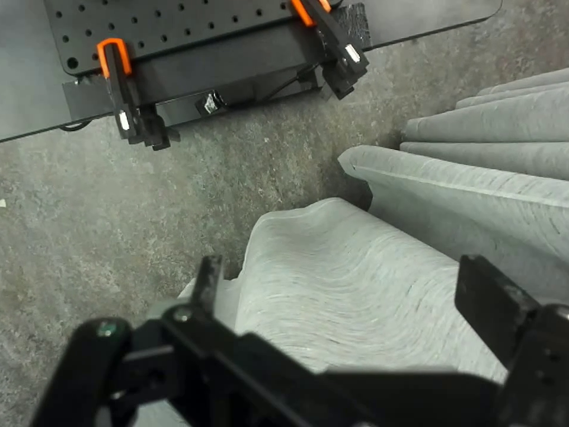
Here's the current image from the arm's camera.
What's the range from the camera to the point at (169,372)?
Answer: I'd say 0.4ft.
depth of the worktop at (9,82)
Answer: It's roughly 1.5ft from the lens.
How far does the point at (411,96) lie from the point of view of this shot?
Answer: It's about 4.6ft away.
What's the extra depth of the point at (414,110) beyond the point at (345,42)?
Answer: 3.2ft more distance.
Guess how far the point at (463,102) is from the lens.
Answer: About 4.2ft from the camera.
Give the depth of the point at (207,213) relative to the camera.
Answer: Approximately 4.6ft.
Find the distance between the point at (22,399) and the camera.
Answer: Around 4.8ft.
